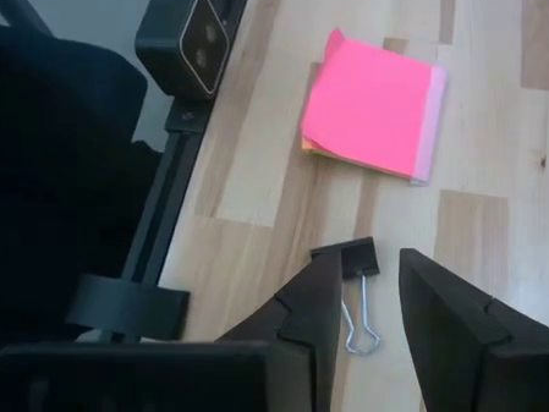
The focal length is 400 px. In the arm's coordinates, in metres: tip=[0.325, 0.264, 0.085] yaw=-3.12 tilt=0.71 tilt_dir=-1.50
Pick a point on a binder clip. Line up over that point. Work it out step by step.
Binder clip: at (357, 251)
Where the gripper would land: (362, 298)
Offset right in the image ≈ -0.003 m
Offset up in the image ≈ 0.022 m
Image right, in the arm's axes = (cos(yaw), sin(yaw)) = (cos(-3.12), sin(-3.12)) = (-1.000, -0.022)
Image up, in the arm's axes = (-sin(yaw), cos(yaw)) = (0.022, -1.000)
Move = offset right × image right + offset up × image up = -0.003 × (-1.000, -0.022) + 0.022 × (0.022, -1.000) = (0.003, -0.022) m
Goal = tip + move = (0.325, 0.264) + (0.003, -0.022) = (0.328, 0.242) m
Distance to move = √(0.003² + (-0.022)²) = 0.022 m
Lined up before the move (within 0.02 m)? 0.022 ≥ 0.02, so no
